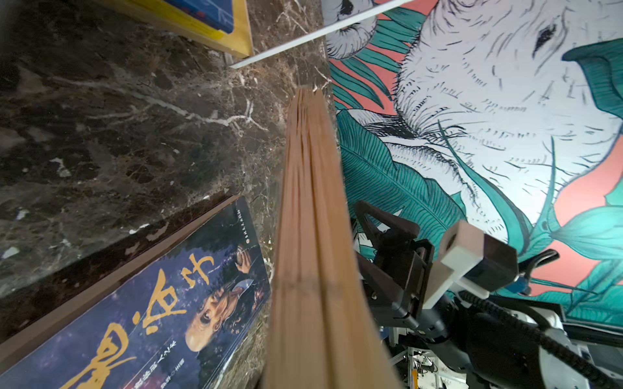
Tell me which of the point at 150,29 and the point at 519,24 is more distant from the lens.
point at 519,24

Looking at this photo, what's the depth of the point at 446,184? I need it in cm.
63.7

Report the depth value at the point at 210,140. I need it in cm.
24.9

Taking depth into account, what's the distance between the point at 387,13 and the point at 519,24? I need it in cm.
29.3

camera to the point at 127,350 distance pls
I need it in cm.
15.3

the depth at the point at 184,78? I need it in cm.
22.3

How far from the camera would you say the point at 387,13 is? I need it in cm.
58.6

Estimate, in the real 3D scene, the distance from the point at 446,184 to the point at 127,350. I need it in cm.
73.3

